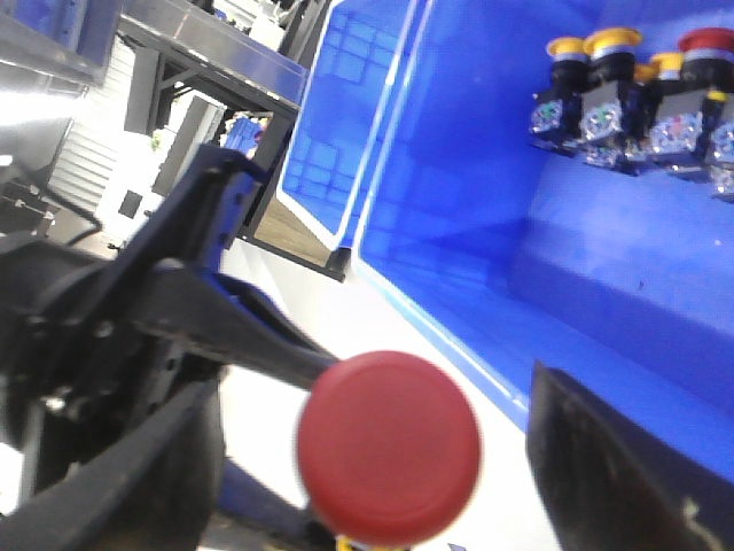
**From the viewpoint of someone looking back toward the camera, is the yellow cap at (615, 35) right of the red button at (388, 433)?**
No

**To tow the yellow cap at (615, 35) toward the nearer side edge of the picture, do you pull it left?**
No

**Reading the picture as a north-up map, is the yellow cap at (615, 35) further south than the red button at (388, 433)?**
No

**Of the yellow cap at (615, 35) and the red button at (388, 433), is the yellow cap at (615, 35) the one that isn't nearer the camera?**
Yes

